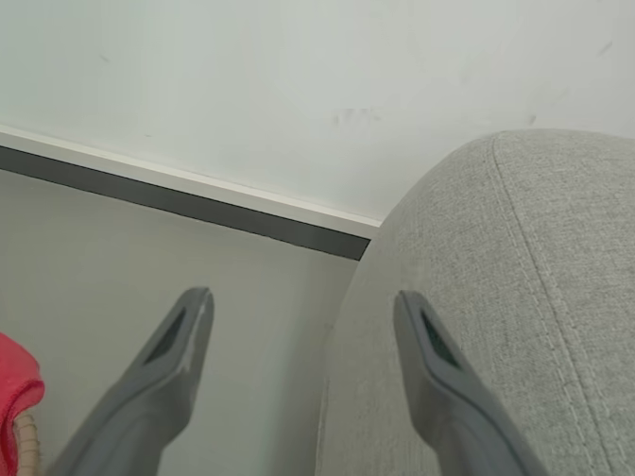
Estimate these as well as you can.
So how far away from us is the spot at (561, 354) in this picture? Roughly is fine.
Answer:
15 cm
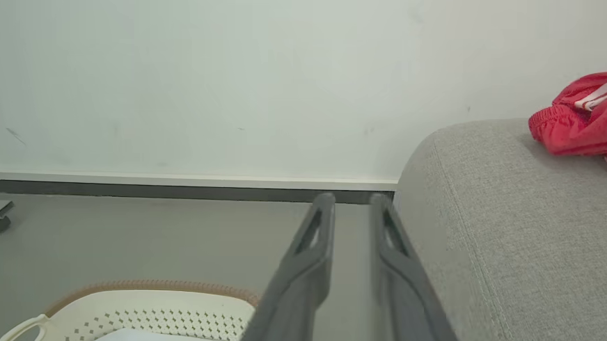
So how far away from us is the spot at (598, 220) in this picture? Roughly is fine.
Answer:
23 cm
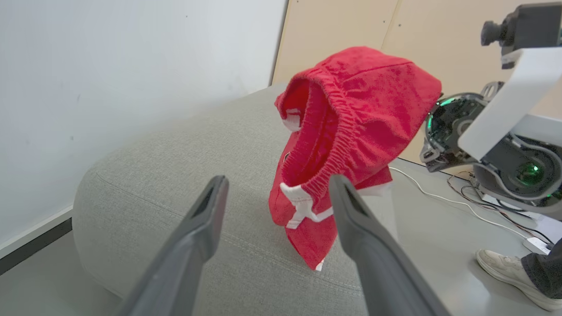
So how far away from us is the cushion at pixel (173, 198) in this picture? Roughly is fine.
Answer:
38 cm
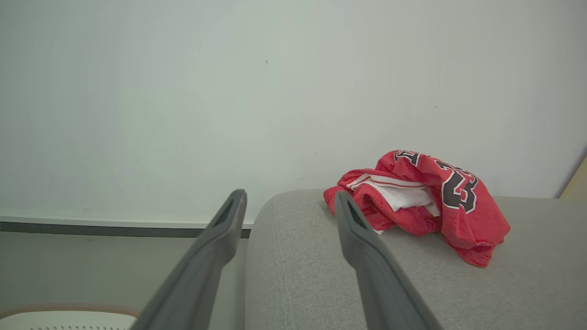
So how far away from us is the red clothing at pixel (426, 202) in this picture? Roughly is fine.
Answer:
35 cm
